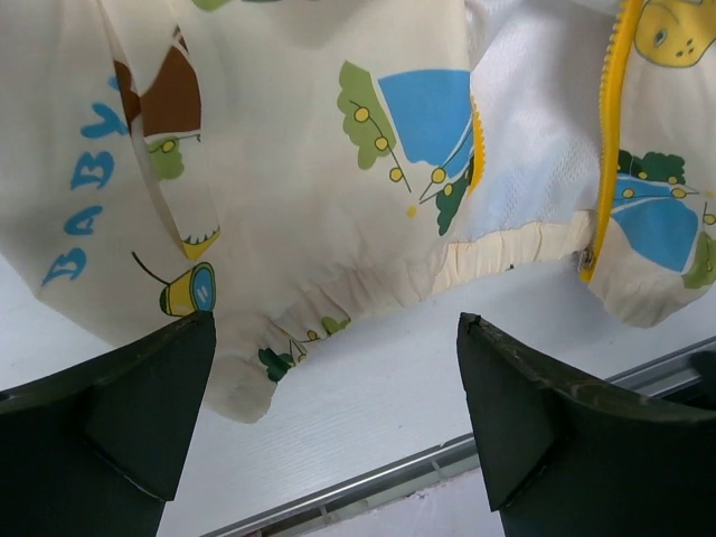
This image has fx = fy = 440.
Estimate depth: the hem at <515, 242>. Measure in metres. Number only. 0.242
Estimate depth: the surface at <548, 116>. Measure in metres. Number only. 0.210
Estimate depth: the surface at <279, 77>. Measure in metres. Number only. 0.155
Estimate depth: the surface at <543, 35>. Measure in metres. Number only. 0.189
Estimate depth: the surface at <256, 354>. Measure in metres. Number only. 0.195
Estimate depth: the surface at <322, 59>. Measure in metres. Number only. 0.157
